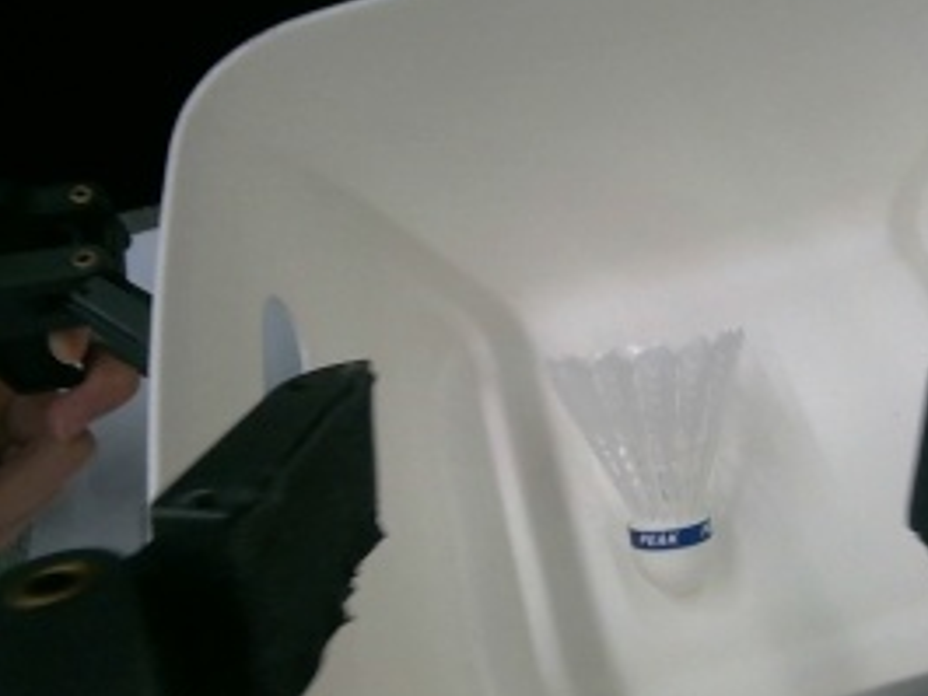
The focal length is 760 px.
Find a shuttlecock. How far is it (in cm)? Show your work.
Pixel: (639, 393)
Endpoints: (644, 347), (684, 589)
Apparent size = √((684 − 644)² + (589 − 347)²) = 245 px
True size ≈ 9.0 cm
Distance = focal length × true size / apparent size = 760 × 9.0 / 245 = 27.9 cm
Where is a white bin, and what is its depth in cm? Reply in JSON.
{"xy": [810, 138], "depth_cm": 27.5}
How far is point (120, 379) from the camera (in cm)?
21.3
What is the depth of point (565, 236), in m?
0.285
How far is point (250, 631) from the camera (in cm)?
6.6
